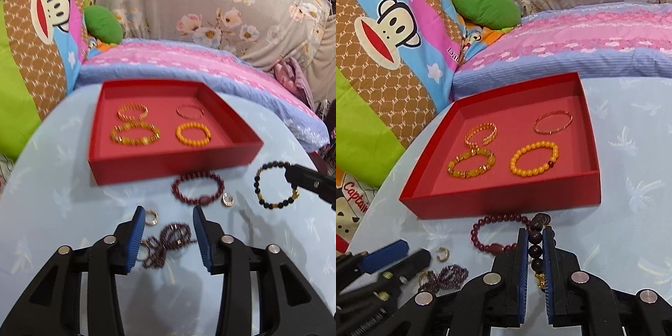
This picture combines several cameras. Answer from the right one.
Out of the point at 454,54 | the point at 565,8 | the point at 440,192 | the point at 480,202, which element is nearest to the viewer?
the point at 480,202

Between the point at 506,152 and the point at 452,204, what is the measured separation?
0.384 feet

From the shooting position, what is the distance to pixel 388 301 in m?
0.108

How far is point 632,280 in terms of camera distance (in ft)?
0.477

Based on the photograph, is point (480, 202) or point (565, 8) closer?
point (480, 202)

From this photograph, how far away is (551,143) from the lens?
0.947 ft

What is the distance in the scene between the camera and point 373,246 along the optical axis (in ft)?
0.970

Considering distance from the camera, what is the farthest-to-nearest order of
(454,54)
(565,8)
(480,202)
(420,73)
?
1. (565,8)
2. (454,54)
3. (420,73)
4. (480,202)

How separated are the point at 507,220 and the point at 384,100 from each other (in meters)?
0.397

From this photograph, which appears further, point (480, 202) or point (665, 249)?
point (480, 202)

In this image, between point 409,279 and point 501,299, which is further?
point 409,279

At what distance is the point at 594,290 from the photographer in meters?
0.064

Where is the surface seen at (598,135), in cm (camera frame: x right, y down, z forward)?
(12.7, -4.5, 27.8)

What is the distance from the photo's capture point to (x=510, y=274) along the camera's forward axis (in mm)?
82

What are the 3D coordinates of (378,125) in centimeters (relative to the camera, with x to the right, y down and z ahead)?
(-27.6, -9.3, 42.0)

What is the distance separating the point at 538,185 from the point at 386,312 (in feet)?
0.526

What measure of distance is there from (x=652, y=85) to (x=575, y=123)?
0.185 meters

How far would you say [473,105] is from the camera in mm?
419

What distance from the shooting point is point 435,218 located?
0.917 feet

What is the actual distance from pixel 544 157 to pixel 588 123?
7.6 centimetres

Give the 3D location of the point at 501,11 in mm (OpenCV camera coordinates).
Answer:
(-40, -712, 825)

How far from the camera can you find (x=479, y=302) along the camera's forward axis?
0.209 ft

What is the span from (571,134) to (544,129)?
47 millimetres
